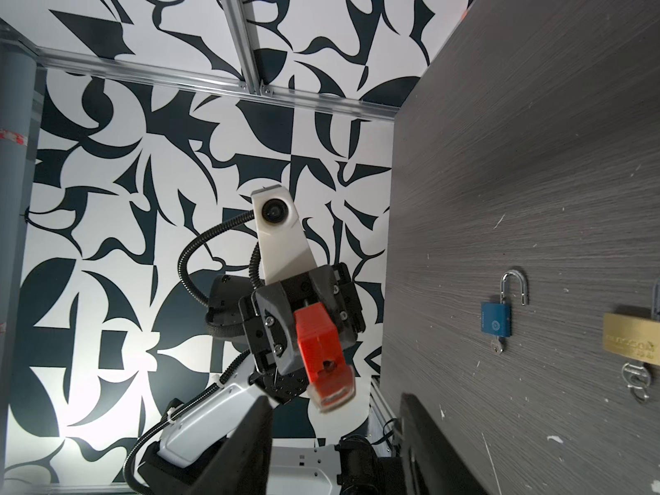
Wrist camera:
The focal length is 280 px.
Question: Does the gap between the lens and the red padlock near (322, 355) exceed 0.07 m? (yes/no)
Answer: Yes

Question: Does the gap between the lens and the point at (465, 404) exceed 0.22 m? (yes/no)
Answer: Yes

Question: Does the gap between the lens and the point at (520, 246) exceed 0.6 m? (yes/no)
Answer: No

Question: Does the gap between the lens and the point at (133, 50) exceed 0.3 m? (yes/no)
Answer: Yes

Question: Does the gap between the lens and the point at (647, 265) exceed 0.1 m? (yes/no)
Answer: Yes

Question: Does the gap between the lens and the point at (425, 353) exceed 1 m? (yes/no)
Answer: No

